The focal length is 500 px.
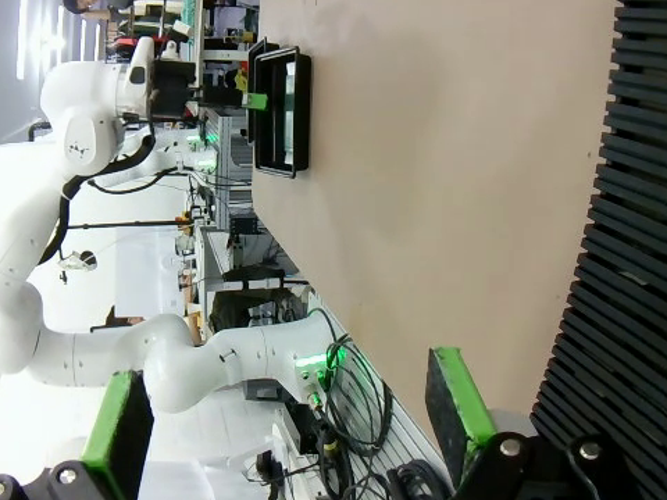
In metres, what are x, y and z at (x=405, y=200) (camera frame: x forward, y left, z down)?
(0.461, -0.066, -0.045)

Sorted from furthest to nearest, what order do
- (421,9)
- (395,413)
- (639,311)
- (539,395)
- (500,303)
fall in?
(395,413), (421,9), (500,303), (539,395), (639,311)

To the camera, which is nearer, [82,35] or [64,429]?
[64,429]

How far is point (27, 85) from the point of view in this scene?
14.710ft

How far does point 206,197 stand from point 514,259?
8.475 feet

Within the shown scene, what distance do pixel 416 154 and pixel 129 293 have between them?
2.39 metres

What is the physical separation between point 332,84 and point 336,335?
22.06 inches

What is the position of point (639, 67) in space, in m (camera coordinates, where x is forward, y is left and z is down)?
(0.195, -0.144, -0.084)

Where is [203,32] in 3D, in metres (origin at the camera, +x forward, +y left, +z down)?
(2.084, 0.583, -0.985)

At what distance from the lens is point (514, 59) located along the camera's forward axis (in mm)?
304

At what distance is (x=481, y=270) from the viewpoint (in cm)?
36.0

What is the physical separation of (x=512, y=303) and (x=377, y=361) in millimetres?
238

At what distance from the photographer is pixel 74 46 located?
6497 millimetres

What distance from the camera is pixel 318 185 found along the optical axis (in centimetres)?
68.1

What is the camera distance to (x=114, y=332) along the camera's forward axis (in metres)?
0.96

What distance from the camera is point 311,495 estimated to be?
43.54 inches

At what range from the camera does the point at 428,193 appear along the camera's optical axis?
42.4cm

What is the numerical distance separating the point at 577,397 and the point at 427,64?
29.2cm

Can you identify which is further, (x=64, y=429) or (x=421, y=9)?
(x=64, y=429)

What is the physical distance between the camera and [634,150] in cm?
20.4

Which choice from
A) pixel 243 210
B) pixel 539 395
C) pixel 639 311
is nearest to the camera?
pixel 639 311

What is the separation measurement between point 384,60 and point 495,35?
176mm

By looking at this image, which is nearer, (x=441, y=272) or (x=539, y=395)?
(x=539, y=395)
